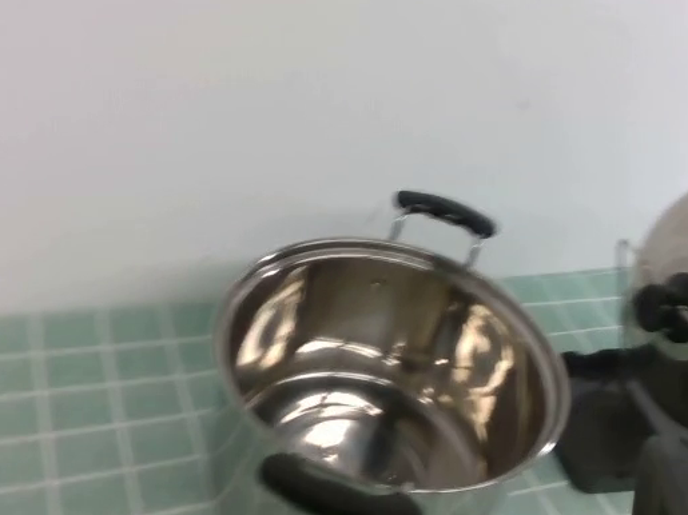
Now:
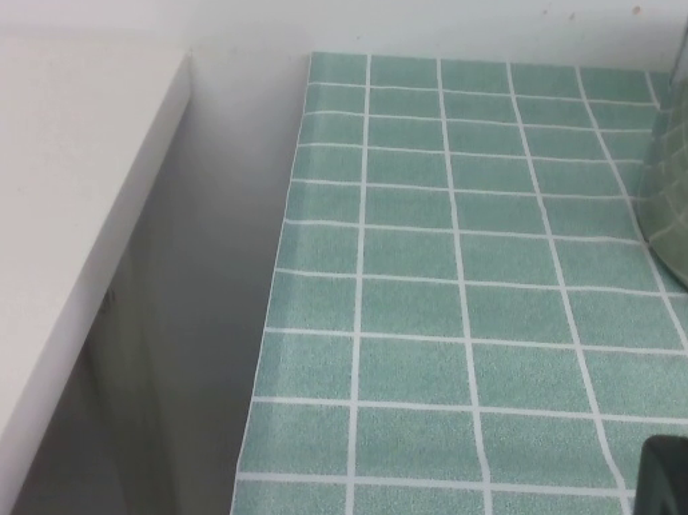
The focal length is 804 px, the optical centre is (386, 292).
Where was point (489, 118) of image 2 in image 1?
[84, 381]
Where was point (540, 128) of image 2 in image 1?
[130, 385]
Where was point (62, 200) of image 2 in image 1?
out of view
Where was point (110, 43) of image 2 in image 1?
out of view
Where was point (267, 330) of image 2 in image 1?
out of view
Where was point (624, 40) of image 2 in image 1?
[197, 280]
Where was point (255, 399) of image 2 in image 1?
out of view
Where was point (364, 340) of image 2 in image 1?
out of view
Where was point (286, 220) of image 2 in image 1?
out of view
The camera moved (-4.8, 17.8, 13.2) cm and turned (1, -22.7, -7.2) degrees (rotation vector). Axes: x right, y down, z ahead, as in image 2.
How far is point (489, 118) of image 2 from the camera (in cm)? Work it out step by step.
In image 1: (84, 381)
Lens distortion: small
Without the rotation = (84, 381) rotated by (-1, 22.7, 7.2) degrees = (406, 372)
Parallax in y = 372 - 118 = 254 px
Pixels from centre = 372 - 292 = 80 px
Depth = (focal length * move down - pixels from centre * move ahead) / parallax = (804 * 17.8 - 80 * 13.2) / 254 = (14311.2 - 1056) / 254 = 13255.2 / 254 = 52.2 cm
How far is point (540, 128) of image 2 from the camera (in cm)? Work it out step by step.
In image 1: (130, 385)
Lens distortion: small
Without the rotation = (130, 385) rotated by (-1, 22.7, 7.2) degrees = (446, 383)
Parallax in y = 383 - 128 = 255 px
Pixels from centre = 383 - 292 = 91 px
Depth = (focal length * move down - pixels from centre * move ahead) / parallax = (804 * 17.8 - 91 * 13.2) / 255 = (14311.2 - 1201.2) / 255 = 13110 / 255 = 51.4 cm
